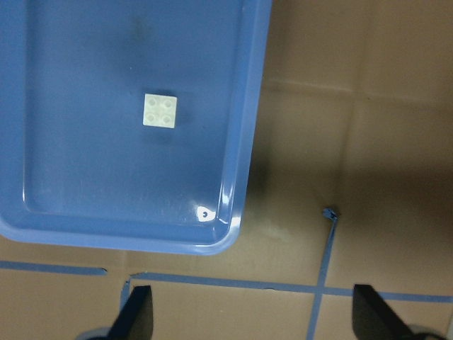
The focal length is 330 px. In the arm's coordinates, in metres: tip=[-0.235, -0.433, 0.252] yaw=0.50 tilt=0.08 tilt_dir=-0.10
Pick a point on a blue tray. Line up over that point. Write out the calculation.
Blue tray: at (92, 177)
Where the gripper would land: (227, 191)
Gap right in the picture ~ -0.154 m
Gap up in the picture ~ 0.018 m
Picture right, in the arm's axes = (cos(yaw), sin(yaw)) = (cos(0.50), sin(0.50)) = (0.878, 0.479)
Picture up, in the arm's axes = (-sin(yaw), cos(yaw)) = (-0.479, 0.878)
Move = gap right * picture right + gap up * picture up = -0.154 * (0.878, 0.479) + 0.018 * (-0.479, 0.878) = (-0.144, -0.058) m
Target = tip + move = (-0.235, -0.433) + (-0.144, -0.058) = (-0.379, -0.491) m
Length of the move = sqrt((-0.144)**2 + (-0.058)**2) = 0.155 m
Lined up before the move (within 0.02 m)? 0.155 >= 0.02, so no
